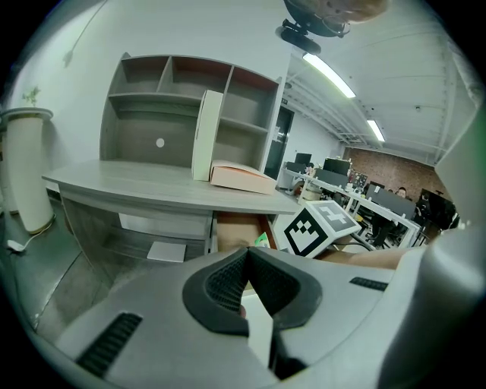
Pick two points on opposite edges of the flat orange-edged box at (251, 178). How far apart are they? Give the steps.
True span ≈ 24.6 cm
Endpoints: (210, 171), (276, 183)
Apparent span = √((276 - 210)² + (183 - 171)²) = 67 px
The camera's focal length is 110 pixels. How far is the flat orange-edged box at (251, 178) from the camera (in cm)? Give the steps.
Depth = focal length × true span / apparent span = 110 × 24.6 / 67 = 40.4 cm
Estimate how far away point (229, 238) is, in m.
0.356
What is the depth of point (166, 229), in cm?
58.8
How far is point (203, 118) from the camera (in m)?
0.341
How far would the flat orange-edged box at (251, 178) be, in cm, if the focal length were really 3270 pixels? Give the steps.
Depth = focal length × true span / apparent span = 3270 × 24.6 / 67 = 1200.6 cm
